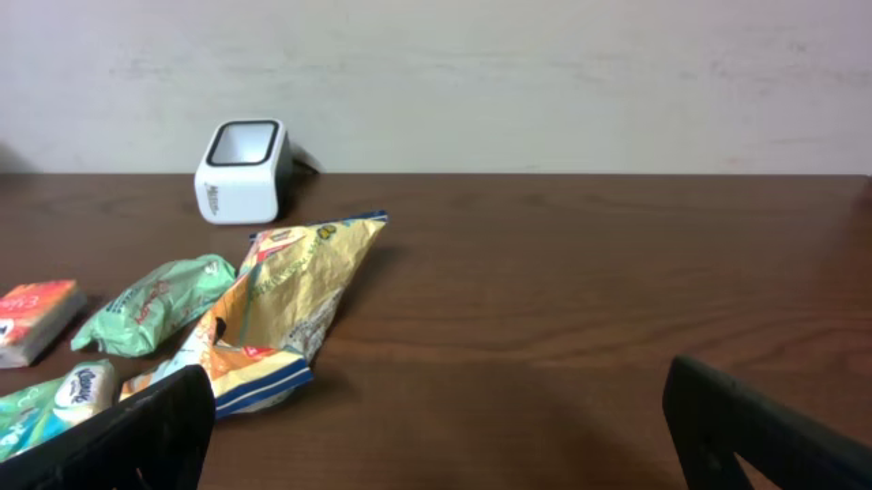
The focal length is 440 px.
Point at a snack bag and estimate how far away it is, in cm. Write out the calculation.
Pixel: (170, 297)
Edge pixels: (134, 285), (171, 332)
Size in the image = √((171 − 134)² + (332 − 285)²) = 60 px
Real size ≈ 4.5 cm
Depth = focal length × real size / size in the image = 440 × 4.5 / 60 = 33.0 cm
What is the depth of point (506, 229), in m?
0.48
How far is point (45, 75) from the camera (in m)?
0.57
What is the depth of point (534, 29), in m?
0.52
